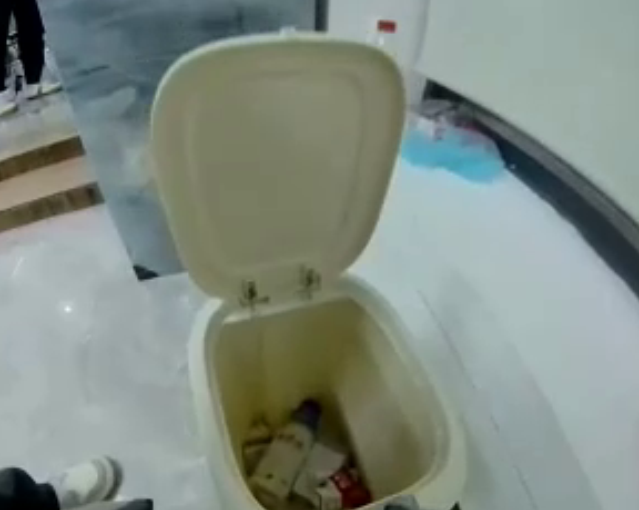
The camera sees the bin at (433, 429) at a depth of 11 inches.
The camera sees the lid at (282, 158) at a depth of 10 inches.
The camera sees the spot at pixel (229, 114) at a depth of 9 inches.
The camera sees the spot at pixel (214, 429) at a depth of 9 inches.
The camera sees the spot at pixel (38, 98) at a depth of 62 inches.
